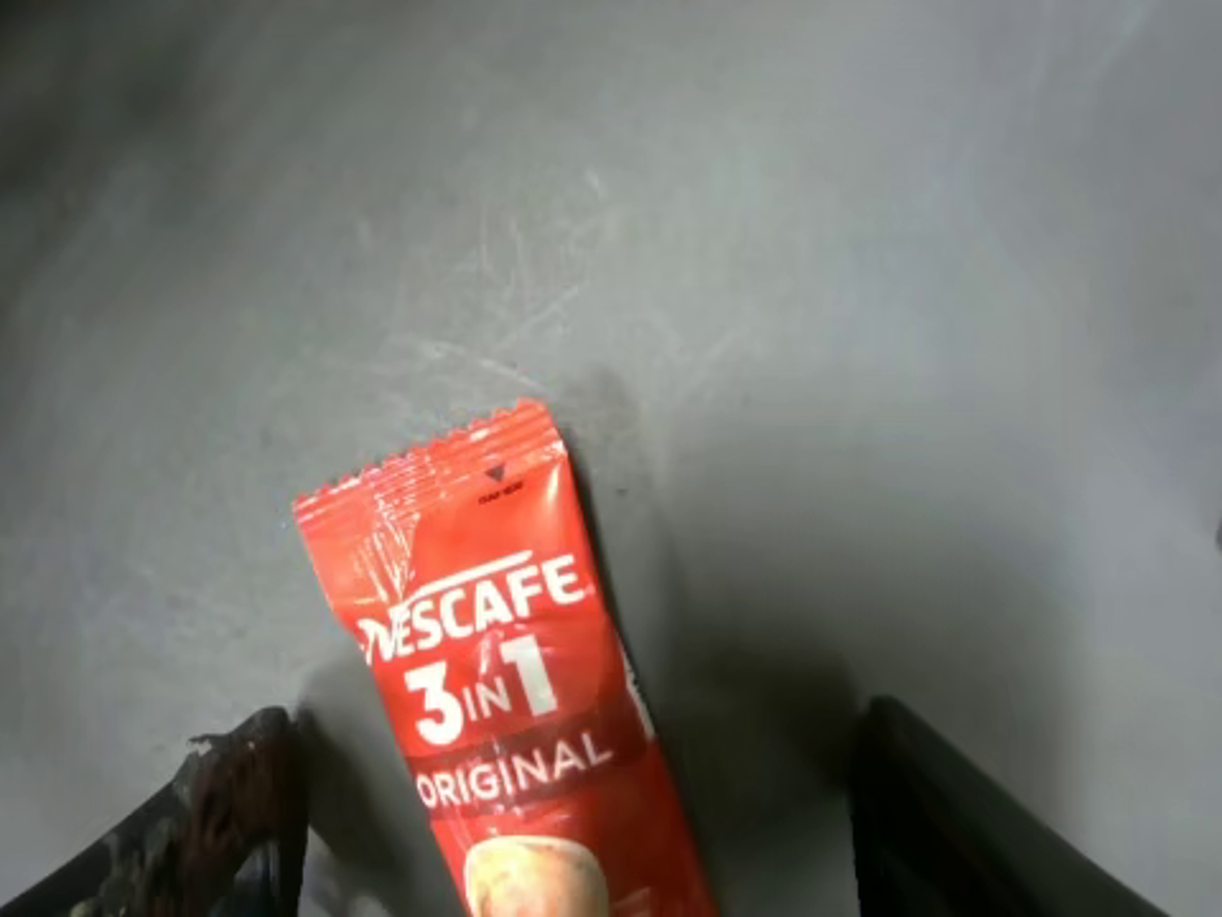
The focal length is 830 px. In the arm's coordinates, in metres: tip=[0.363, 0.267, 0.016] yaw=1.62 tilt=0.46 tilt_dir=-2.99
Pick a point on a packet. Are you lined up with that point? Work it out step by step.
Packet: at (449, 533)
Where the gripper would land: (592, 752)
Error right in the image ≈ -0.016 m
Error up in the image ≈ 0.026 m
Image right, in the arm's axes = (cos(yaw), sin(yaw)) = (cos(1.62), sin(1.62)) = (-0.049, 0.999)
Image up, in the arm's axes = (-sin(yaw), cos(yaw)) = (-0.999, -0.049)
Move = error right · image right + error up · image up = -0.016 · (-0.049, 0.999) + 0.026 · (-0.999, -0.049) = (-0.025, -0.017) m
Goal = tip + move = (0.363, 0.267) + (-0.025, -0.017) = (0.338, 0.250) m
Distance to move = √((-0.025)² + (-0.017)²) = 0.030 m
Lined up (within 0.02 m)? 0.030 ≥ 0.02, so no
